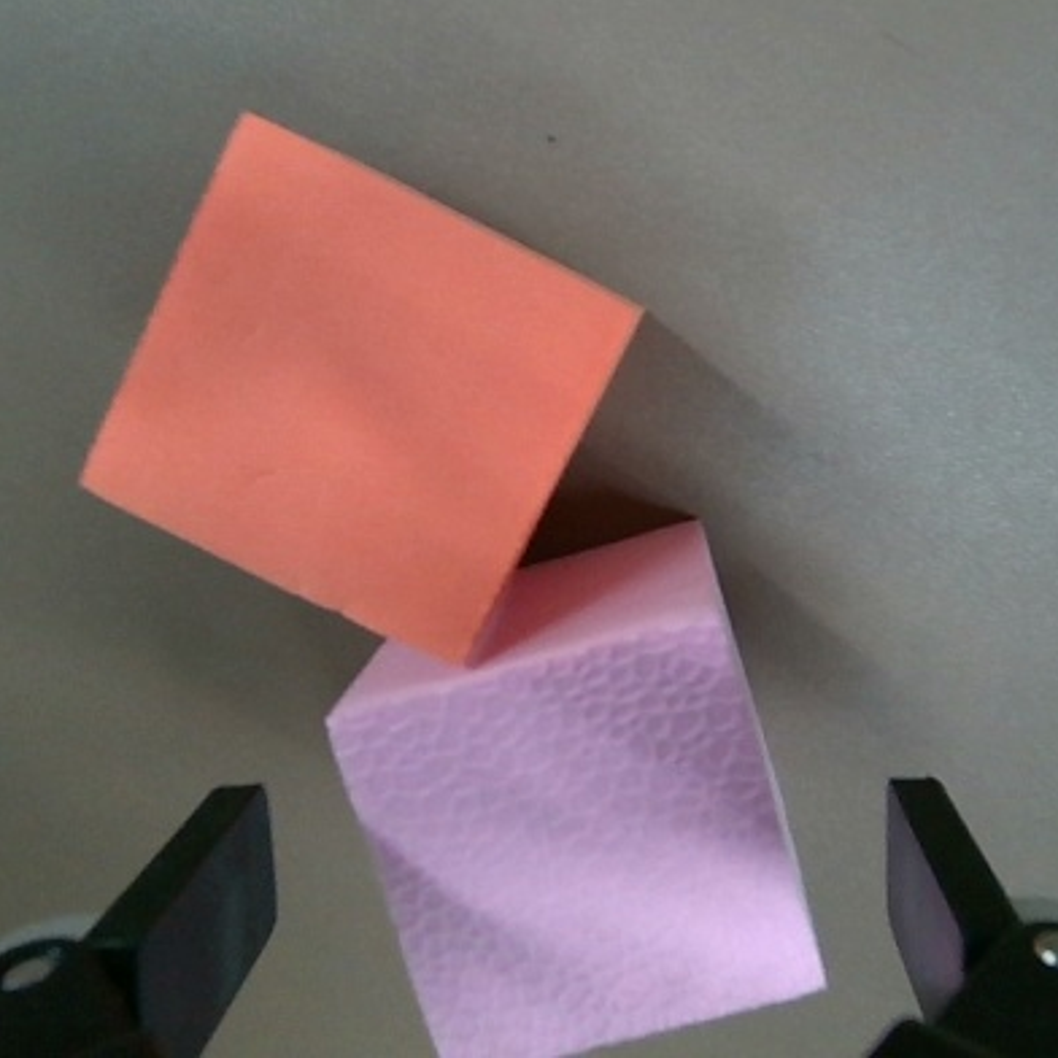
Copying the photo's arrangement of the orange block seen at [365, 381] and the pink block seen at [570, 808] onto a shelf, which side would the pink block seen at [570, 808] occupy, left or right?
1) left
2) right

2) right

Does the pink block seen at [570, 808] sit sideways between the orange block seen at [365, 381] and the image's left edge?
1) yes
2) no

2) no

